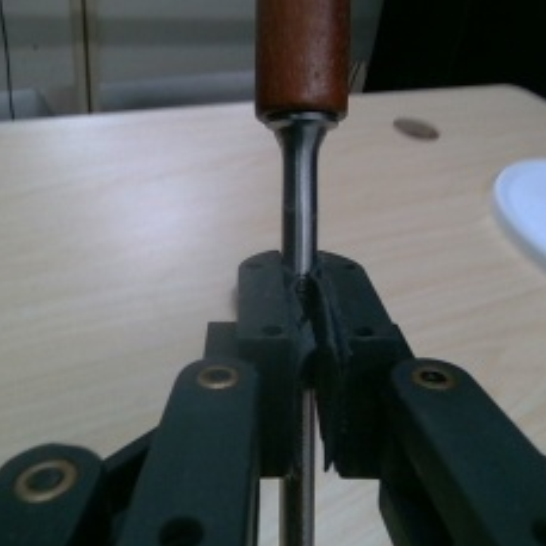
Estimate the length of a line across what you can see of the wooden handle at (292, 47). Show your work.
True span ≈ 1.9 cm
Opposite edges: (258, 47), (349, 47)
Apparent span = 349 - 258 = 91 px
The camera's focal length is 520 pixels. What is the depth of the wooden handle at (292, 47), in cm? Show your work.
Distance from the camera = focal length × true span / apparent span = 520 × 1.9 / 91 = 10.9 cm
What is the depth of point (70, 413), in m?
0.240
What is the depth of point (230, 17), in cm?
152.7
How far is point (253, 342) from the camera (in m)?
0.080
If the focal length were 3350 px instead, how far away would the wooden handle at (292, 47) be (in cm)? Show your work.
Distance from the camera = focal length × true span / apparent span = 3350 × 1.9 / 91 = 69.9 cm
